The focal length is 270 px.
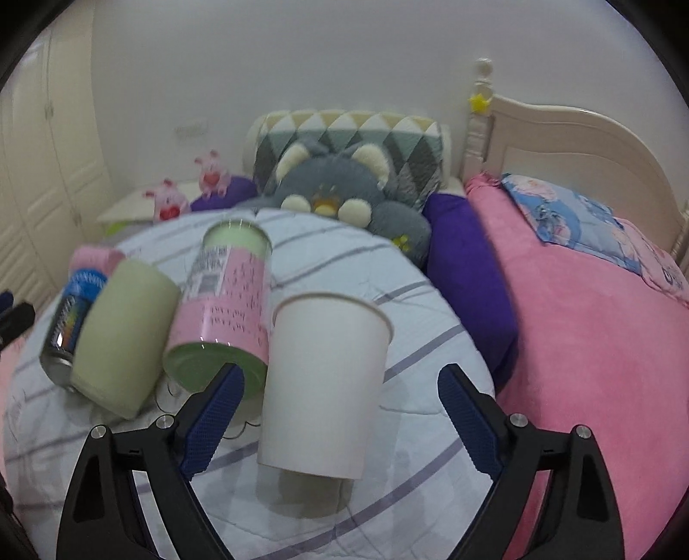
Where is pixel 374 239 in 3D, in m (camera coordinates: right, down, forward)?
(0.041, -0.065, 0.302)

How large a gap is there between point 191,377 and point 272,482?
7.7 cm

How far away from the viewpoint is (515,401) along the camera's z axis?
14.30 inches

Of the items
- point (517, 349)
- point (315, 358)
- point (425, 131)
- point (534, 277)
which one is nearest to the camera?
point (315, 358)

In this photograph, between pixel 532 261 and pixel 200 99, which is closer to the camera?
pixel 532 261

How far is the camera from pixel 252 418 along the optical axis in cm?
15.0

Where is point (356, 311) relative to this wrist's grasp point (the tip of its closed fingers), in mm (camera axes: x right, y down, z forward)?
(8, -29, 2)

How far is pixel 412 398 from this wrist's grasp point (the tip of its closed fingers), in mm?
63

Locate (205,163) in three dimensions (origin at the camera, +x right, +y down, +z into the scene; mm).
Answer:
(-434, -430, 710)

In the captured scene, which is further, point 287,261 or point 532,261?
point 532,261

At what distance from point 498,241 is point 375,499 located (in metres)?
0.666

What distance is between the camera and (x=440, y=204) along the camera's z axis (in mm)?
695

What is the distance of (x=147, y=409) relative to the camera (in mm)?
145

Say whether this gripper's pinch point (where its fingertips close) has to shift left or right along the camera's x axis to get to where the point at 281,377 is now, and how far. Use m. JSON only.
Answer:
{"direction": "left", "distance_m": 0.027}

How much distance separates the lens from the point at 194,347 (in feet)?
0.398

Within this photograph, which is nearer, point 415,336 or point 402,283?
point 415,336

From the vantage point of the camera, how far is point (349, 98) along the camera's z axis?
80.1cm

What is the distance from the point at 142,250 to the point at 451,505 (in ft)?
1.385

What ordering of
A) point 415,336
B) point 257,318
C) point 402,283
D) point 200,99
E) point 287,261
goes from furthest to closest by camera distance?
point 200,99, point 287,261, point 402,283, point 415,336, point 257,318

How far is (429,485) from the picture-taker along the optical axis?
0.116 m

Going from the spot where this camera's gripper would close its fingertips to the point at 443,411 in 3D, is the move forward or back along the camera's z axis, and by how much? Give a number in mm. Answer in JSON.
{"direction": "forward", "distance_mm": 21}

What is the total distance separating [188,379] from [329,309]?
95 mm

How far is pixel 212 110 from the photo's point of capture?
0.900m

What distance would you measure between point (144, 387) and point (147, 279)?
0.074 m

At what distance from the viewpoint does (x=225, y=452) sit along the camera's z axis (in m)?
0.132

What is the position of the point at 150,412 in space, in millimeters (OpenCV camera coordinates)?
(-138, 86, 145)

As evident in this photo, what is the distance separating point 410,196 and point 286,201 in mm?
392
